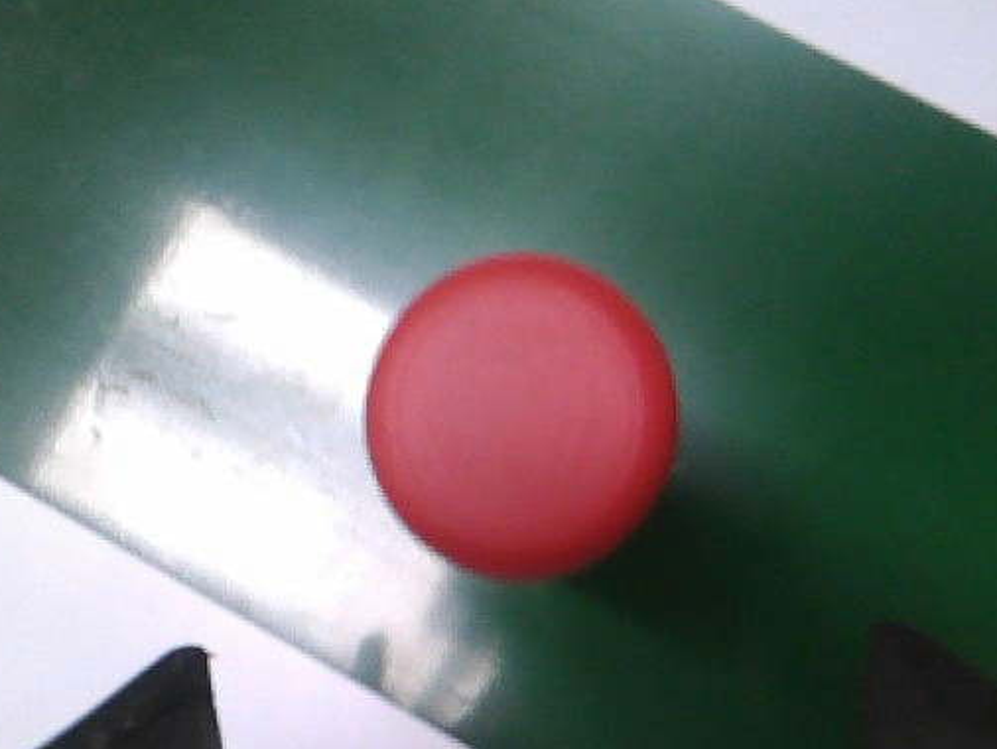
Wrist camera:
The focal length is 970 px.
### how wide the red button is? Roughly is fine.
about 3 cm

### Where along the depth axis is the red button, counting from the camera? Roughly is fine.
about 10 cm

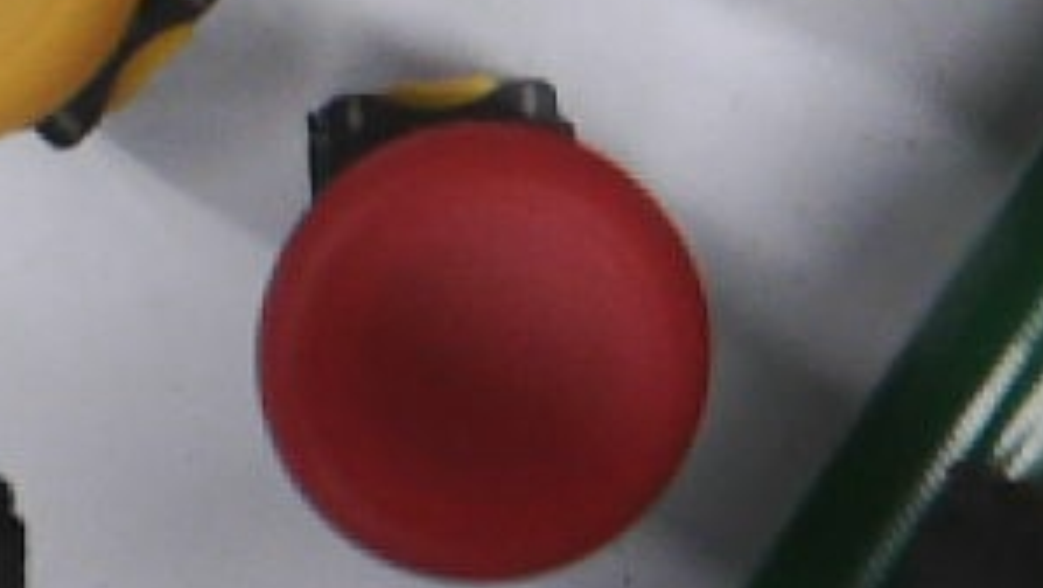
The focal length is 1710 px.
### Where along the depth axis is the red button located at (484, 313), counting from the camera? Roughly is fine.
about 14 cm

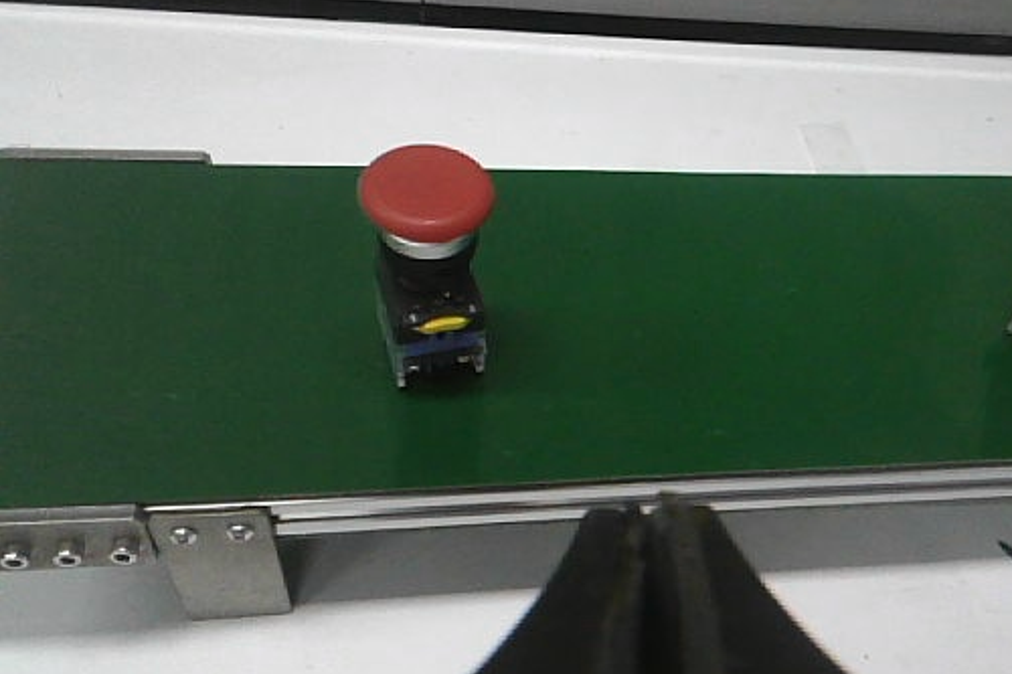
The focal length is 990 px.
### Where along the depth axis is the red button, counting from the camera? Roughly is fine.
about 28 cm

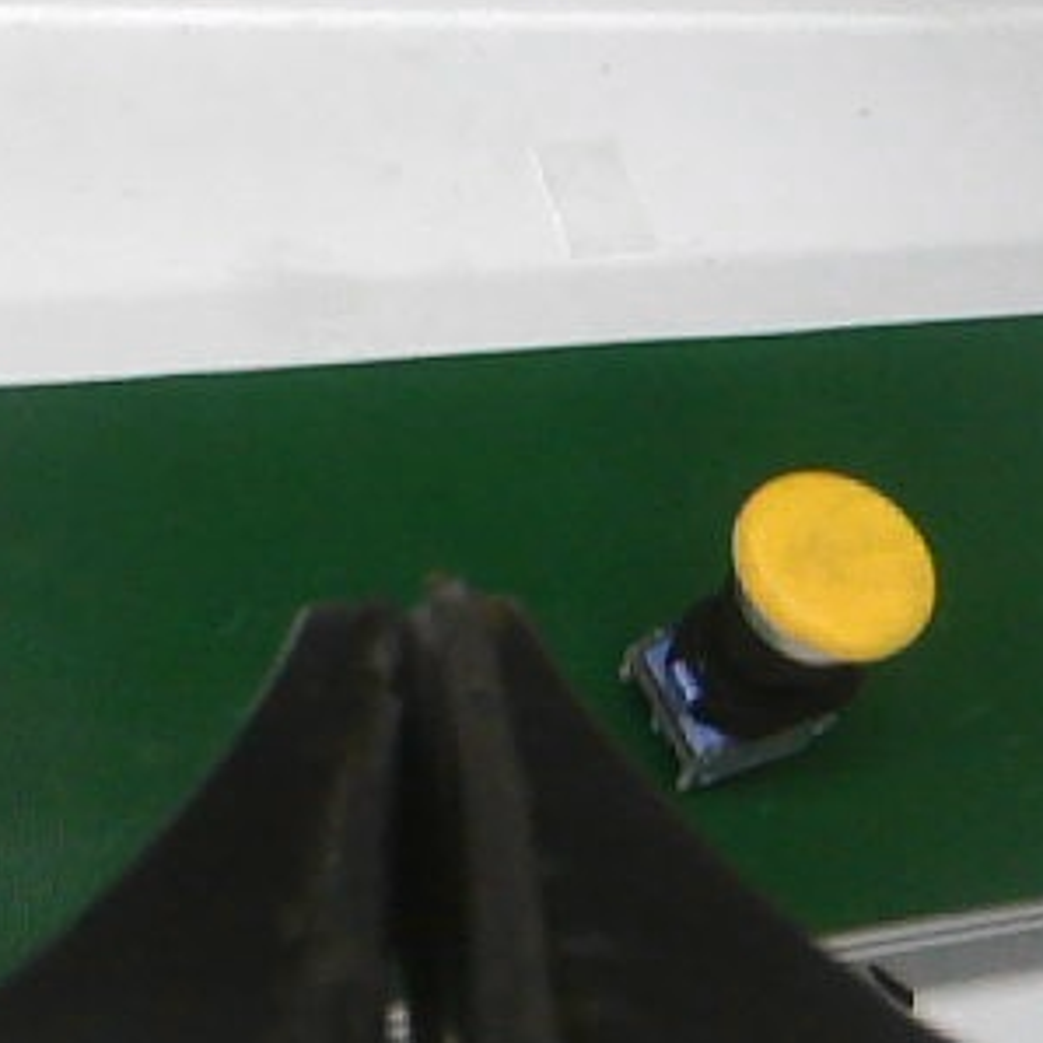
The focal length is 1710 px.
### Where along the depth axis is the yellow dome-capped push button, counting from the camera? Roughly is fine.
about 31 cm

